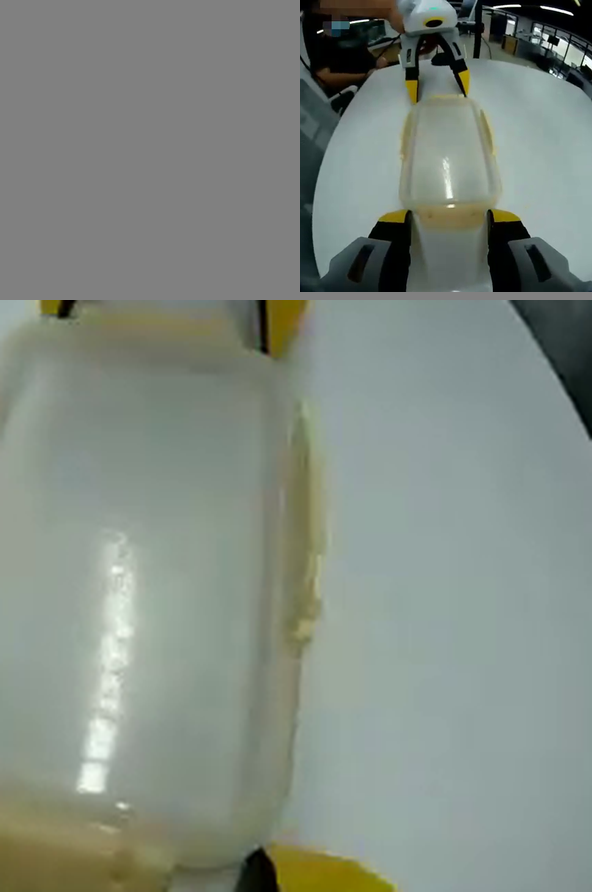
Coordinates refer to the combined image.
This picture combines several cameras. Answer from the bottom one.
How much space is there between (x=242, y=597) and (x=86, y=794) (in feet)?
0.217

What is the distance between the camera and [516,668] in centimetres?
18.0

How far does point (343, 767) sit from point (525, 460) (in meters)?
0.158

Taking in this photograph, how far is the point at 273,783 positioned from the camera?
0.451 feet

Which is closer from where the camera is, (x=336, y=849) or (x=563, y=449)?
(x=336, y=849)

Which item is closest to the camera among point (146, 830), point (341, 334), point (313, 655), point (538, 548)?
point (146, 830)

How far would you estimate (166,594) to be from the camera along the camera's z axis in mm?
152

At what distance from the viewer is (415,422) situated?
222mm

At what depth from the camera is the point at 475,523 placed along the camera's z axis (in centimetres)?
20.4

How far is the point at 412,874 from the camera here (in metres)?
0.139

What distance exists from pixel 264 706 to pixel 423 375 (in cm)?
17.0

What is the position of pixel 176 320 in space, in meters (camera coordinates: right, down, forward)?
(-0.042, -0.112, 0.215)

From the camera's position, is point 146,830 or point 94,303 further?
point 94,303

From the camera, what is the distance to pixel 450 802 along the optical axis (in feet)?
0.498

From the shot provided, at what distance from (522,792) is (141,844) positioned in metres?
0.112

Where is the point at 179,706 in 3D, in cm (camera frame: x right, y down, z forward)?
(-2.8, 2.7, 13.8)

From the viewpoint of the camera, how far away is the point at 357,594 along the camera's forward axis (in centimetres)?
17.4
